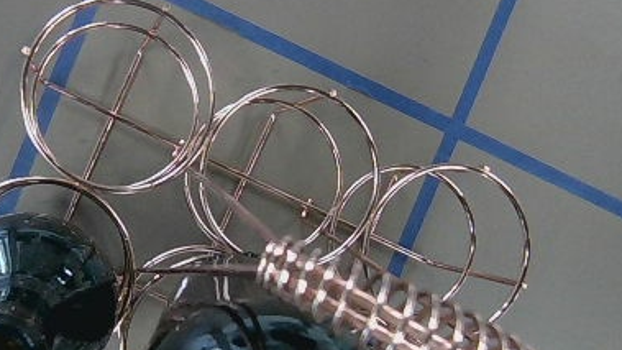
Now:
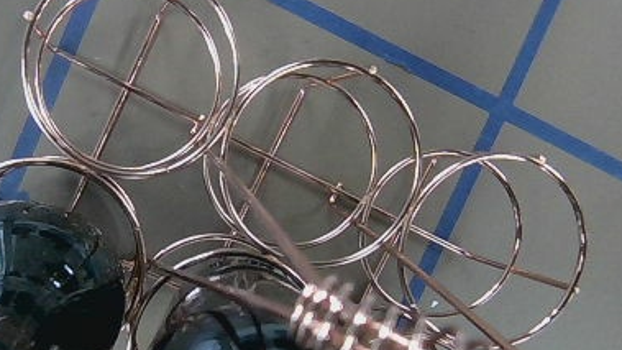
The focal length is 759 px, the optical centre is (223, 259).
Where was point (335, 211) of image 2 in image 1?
[307, 225]
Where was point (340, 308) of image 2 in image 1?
[297, 258]
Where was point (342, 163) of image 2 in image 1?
[310, 180]
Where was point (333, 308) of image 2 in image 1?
[290, 258]
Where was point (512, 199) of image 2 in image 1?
[466, 210]
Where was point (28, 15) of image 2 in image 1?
[26, 50]
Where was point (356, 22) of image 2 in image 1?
[320, 52]
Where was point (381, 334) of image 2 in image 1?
[327, 278]
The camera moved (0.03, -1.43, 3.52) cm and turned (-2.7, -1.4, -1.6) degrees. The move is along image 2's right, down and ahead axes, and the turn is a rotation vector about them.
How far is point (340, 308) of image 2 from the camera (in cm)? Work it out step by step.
In image 1: (297, 258)
Lens distortion: small
With the camera's turn undone = (297, 258) rotated by (2.7, 1.4, 1.6) degrees = (316, 224)
Disparity in y = 224 - 308 = -84 px
Pixels from centre = 224 - 259 = -35 px
Depth = (focal length * move down - pixels from centre * move ahead) / disparity = (759 * (-1.43) - (-35) * 3.52) / (-84) = (-1085.37 - (-123.2)) / (-84) = -962.17 / (-84) = 11.5 cm
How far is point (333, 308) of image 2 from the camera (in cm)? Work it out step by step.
In image 1: (290, 258)
Lens distortion: small
With the camera's turn undone = (290, 258) rotated by (2.7, 1.4, 1.6) degrees = (309, 224)
Disparity in y = 224 - 308 = -84 px
Pixels from centre = 224 - 259 = -35 px
Depth = (focal length * move down - pixels from centre * move ahead) / disparity = (759 * (-1.43) - (-35) * 3.52) / (-84) = (-1085.37 - (-123.2)) / (-84) = -962.17 / (-84) = 11.5 cm
